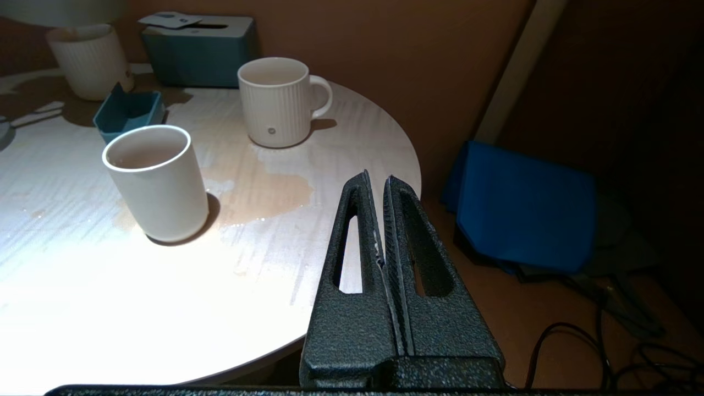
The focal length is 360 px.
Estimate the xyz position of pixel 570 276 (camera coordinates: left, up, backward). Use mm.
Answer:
(-436, -156, -692)

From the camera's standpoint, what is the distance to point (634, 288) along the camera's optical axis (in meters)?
0.696

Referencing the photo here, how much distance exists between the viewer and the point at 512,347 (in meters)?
0.599

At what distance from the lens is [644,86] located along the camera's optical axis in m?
0.677

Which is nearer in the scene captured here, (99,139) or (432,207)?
(99,139)

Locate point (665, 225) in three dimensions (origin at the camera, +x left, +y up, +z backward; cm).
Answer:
(-62.8, -5.3, -69.0)

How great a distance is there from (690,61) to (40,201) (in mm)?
1040

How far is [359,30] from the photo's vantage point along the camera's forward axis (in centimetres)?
69.1

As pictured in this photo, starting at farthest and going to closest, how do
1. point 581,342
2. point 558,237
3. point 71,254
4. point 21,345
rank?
point 558,237, point 581,342, point 71,254, point 21,345

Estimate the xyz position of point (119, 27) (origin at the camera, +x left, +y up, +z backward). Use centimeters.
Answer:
(44.1, 32.6, -66.7)

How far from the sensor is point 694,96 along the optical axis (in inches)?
24.80

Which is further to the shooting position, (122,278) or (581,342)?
(581,342)

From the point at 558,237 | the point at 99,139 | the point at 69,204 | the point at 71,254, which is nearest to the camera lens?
the point at 71,254

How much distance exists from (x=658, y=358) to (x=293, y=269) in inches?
26.09

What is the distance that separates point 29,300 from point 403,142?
18.15 inches

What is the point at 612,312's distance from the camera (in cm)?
65.2

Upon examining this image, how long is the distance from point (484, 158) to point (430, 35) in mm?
276

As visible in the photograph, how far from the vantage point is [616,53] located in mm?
642

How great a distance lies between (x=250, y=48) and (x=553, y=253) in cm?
70.2

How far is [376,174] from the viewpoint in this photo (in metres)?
0.467

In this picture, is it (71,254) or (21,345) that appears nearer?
(21,345)

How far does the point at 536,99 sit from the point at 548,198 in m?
0.210

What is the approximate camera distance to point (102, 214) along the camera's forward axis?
0.399 metres
